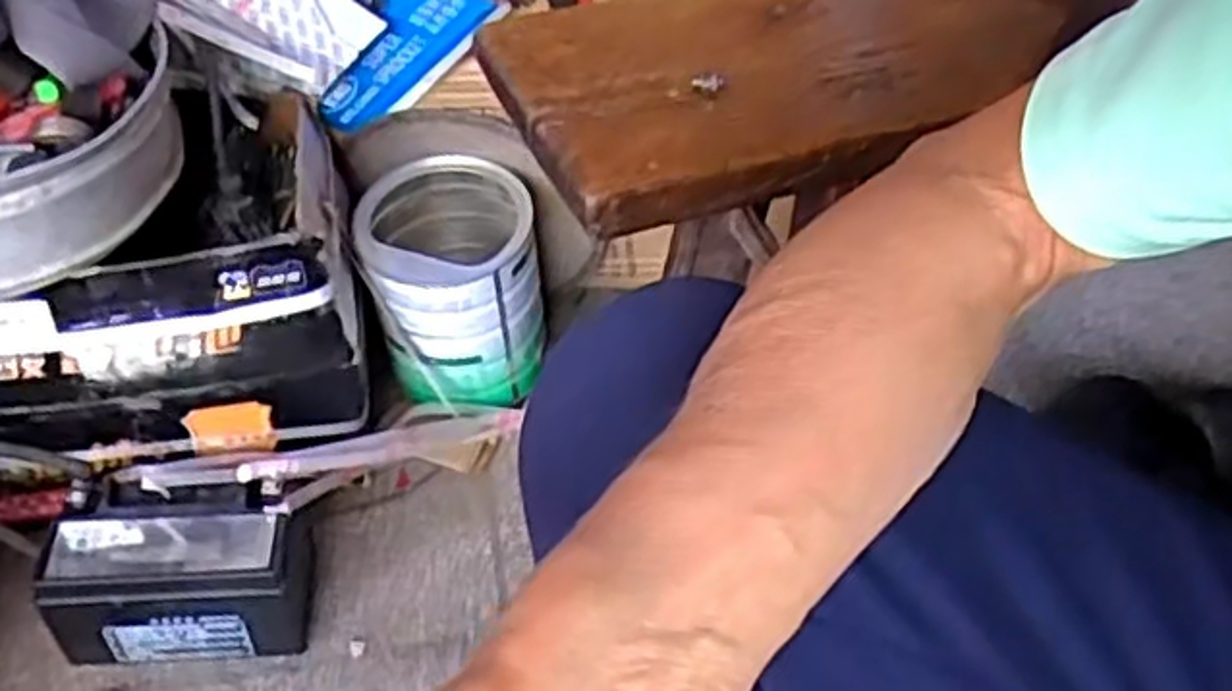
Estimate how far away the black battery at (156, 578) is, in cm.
74.1
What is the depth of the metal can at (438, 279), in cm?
88.1
